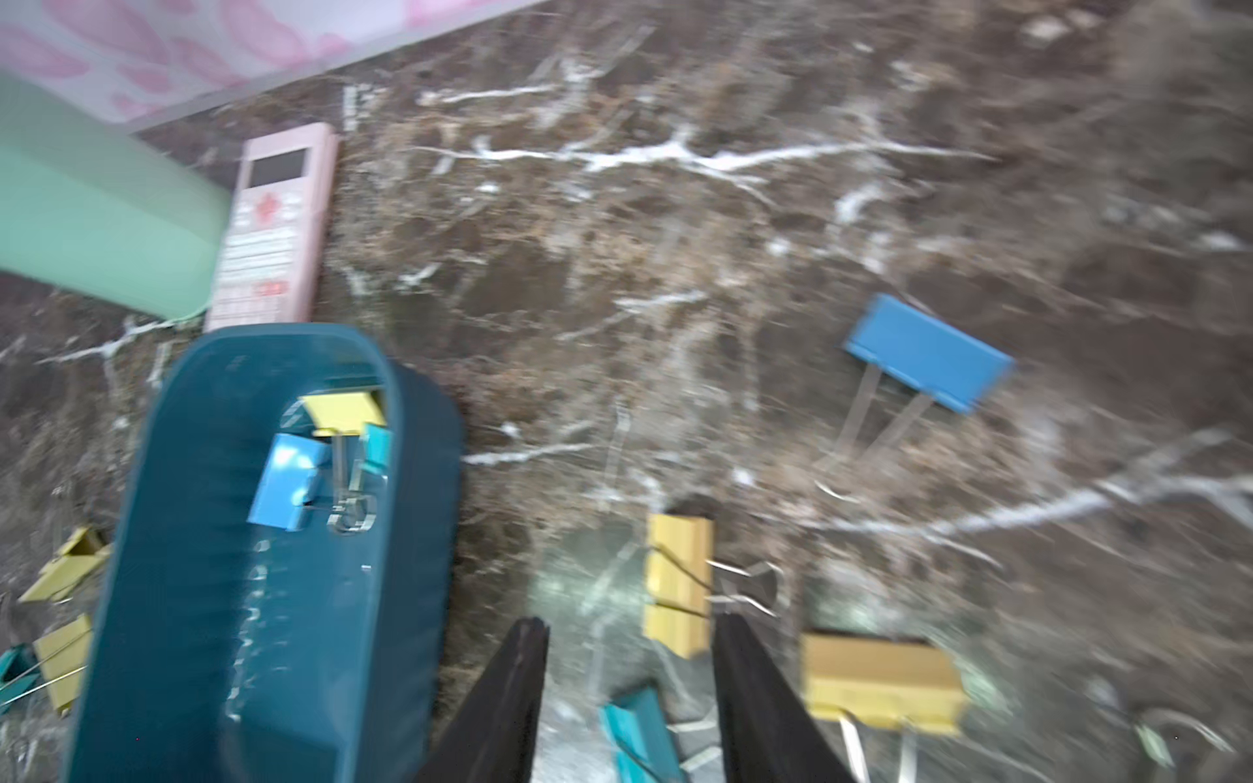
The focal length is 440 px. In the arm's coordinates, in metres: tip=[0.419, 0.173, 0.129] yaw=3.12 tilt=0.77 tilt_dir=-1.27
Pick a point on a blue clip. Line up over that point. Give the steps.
Blue clip: pixel (650, 732)
Going straight down, the gripper lands at: (690, 582)
Error right in the picture: about -0.020 m
Error up in the picture: about -0.056 m
Picture right, in the arm's axes = (cos(yaw), sin(yaw)) = (cos(3.12), sin(3.12)) = (-1.000, 0.022)
Picture up, in the arm's axes = (-sin(yaw), cos(yaw)) = (-0.022, -1.000)
Move = error right * picture right + error up * picture up = -0.020 * (-1.000, 0.022) + (-0.056) * (-0.022, -1.000) = (0.021, 0.056) m
New position = tip + move = (0.419, 0.173) + (0.021, 0.056) = (0.440, 0.229) m
Distance to move = sqrt(0.021^2 + 0.056^2) = 0.060 m
Lined up before the move (within 0.02 m)? 0.060 >= 0.02, so no
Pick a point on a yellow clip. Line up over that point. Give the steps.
Yellow clip: pixel (894, 683)
Going straight down, the gripper lands at: (690, 582)
Error right in the picture: about 0.072 m
Error up in the picture: about -0.028 m
Picture right, in the arm's axes = (cos(yaw), sin(yaw)) = (cos(3.12), sin(3.12)) = (-1.000, 0.022)
Picture up, in the arm's axes = (-sin(yaw), cos(yaw)) = (-0.022, -1.000)
Move = error right * picture right + error up * picture up = 0.072 * (-1.000, 0.022) + (-0.028) * (-0.022, -1.000) = (-0.071, 0.030) m
New position = tip + move = (0.419, 0.173) + (-0.071, 0.030) = (0.348, 0.203) m
Distance to move = sqrt((-0.071)^2 + 0.030^2) = 0.077 m
Lined up before the move (within 0.02 m)? 0.077 >= 0.02, so no
